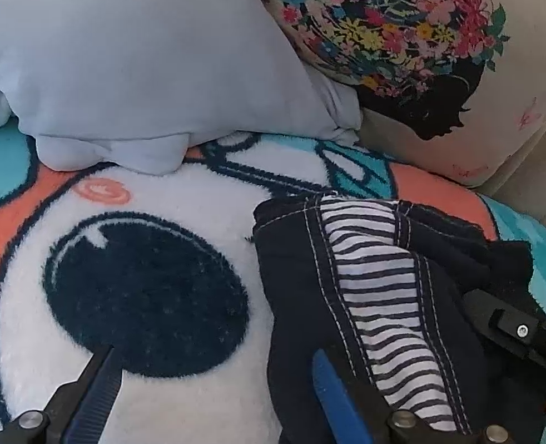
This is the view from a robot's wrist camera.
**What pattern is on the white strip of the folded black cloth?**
black and white stripes

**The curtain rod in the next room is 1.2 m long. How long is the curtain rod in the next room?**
The curtain rod is 1.2 m long.

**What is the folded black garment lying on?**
a colourful fuzzy blanket

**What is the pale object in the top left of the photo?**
a pillow

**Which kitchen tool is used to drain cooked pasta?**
a colander

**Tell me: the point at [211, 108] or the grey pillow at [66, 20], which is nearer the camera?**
The grey pillow at [66, 20]

